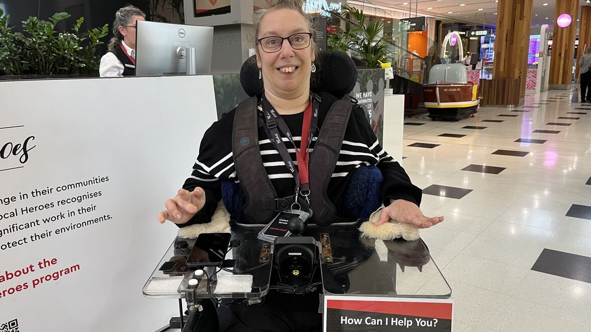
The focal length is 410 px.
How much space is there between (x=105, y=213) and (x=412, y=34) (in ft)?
43.7

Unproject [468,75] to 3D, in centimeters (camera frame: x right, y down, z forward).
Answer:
(475, -247, 1135)

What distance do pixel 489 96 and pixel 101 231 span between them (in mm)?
10740

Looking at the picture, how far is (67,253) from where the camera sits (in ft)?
4.76

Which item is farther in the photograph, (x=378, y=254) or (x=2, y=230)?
(x=2, y=230)

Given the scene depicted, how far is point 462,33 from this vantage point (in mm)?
23329

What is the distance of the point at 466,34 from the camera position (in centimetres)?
2355

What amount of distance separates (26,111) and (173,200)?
1.98ft

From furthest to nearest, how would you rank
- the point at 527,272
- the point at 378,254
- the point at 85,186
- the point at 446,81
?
the point at 446,81 → the point at 527,272 → the point at 85,186 → the point at 378,254

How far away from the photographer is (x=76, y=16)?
179 inches

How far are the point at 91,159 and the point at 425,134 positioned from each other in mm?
6126

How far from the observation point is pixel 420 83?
9401 mm

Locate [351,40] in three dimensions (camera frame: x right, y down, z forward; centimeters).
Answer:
(64, -144, 472)

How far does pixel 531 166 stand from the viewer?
4.56 meters

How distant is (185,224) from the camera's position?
121 cm

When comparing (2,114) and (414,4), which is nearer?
(2,114)

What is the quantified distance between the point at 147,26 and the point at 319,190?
50.3 inches

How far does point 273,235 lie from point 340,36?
13.6 feet

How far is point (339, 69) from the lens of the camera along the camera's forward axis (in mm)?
1492

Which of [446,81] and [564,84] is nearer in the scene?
[446,81]

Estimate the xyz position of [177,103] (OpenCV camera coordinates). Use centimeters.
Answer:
(-53, -28, 184)

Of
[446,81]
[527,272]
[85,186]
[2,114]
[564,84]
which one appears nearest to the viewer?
[2,114]

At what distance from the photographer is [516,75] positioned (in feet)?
32.2
